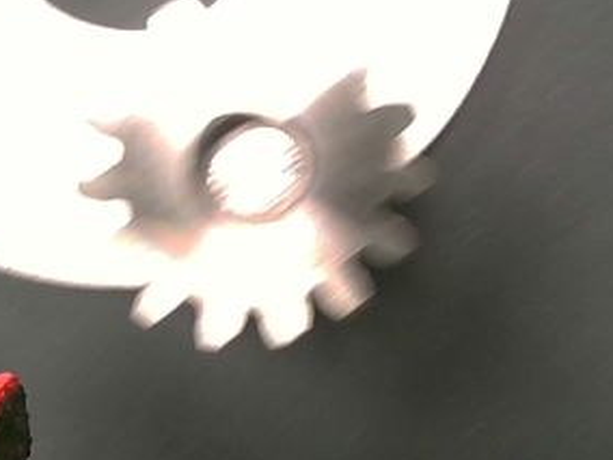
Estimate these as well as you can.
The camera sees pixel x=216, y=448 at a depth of 16.4 cm.
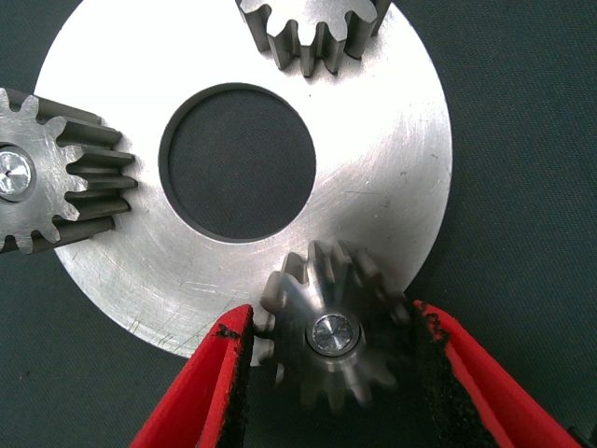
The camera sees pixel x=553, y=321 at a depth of 12.9 cm.
